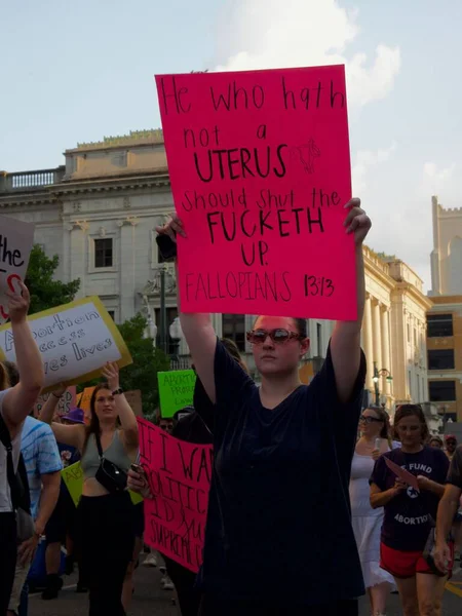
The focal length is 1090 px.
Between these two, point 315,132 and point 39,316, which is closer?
point 315,132

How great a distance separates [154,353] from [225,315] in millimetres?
13911

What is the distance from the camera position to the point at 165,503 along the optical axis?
19.7 ft

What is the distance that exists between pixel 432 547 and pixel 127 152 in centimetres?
4496

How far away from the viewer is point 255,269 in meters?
4.18

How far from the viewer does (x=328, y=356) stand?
157 inches

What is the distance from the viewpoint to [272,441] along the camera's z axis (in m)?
3.88

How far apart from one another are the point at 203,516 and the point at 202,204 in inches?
86.2

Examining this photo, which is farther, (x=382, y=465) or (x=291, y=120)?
(x=382, y=465)

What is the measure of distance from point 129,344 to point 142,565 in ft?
71.9

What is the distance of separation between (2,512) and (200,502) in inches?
57.4

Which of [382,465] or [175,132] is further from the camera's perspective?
[382,465]

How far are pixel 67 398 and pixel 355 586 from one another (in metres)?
8.60

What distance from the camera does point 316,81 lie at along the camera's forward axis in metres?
4.19

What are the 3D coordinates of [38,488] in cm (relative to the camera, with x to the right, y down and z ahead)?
(-118, 110, 667)

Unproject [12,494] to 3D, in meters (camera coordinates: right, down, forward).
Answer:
(-0.95, 0.81, 4.75)

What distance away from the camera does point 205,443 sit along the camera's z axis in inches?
253

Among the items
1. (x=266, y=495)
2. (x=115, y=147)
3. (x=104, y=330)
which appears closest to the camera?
(x=266, y=495)

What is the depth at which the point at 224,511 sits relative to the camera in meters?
3.92

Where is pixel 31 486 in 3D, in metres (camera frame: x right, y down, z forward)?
(-1.21, 1.08, 6.61)

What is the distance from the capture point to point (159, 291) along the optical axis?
4909cm

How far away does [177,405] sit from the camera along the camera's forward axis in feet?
40.1

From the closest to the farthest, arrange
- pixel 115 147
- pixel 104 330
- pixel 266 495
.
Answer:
pixel 266 495 < pixel 104 330 < pixel 115 147
